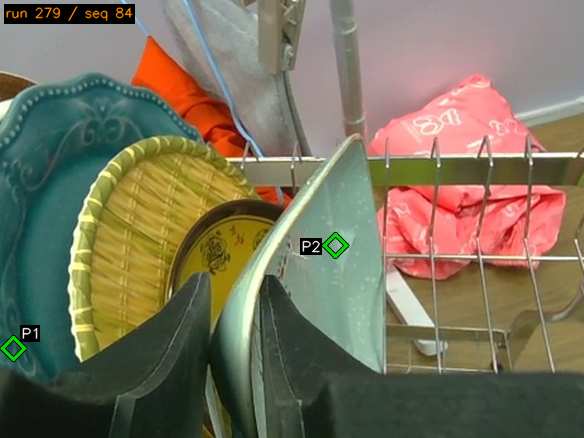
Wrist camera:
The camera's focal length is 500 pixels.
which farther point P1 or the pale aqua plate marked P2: the pale aqua plate marked P2
